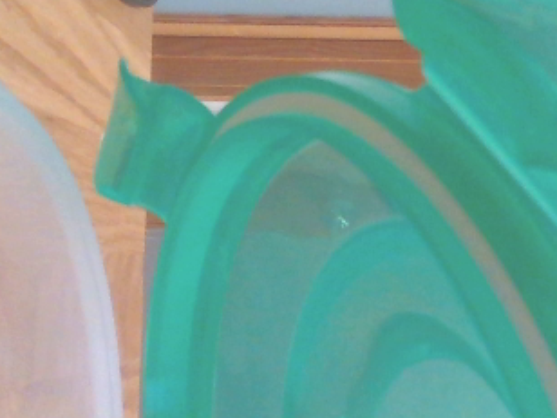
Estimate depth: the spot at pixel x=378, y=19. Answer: About 181.0 cm.
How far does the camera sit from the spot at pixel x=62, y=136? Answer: About 44.1 cm.
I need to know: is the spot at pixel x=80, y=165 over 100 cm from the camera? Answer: No.
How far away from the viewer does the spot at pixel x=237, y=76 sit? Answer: About 188.8 cm.
